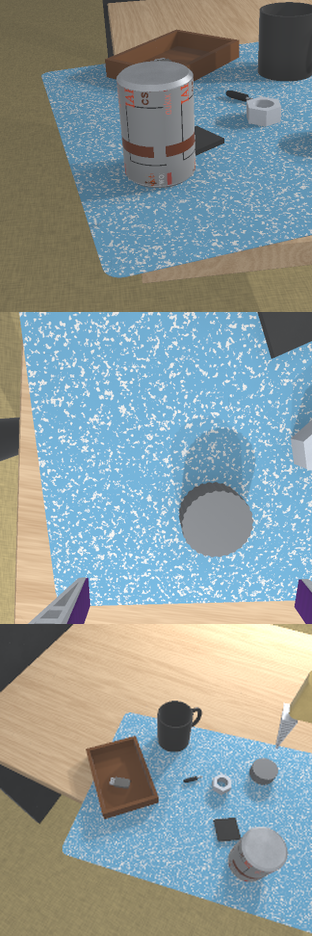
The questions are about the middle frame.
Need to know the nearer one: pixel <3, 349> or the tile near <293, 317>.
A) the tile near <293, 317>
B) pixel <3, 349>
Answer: A
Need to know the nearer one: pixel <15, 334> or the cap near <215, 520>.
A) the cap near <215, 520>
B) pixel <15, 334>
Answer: A
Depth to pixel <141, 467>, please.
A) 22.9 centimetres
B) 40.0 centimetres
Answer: A
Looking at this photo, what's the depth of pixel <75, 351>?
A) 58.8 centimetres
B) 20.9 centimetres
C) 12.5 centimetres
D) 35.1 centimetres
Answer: B
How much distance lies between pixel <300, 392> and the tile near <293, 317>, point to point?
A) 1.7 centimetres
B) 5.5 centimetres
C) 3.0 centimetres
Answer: B
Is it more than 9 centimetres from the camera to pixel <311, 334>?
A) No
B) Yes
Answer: B
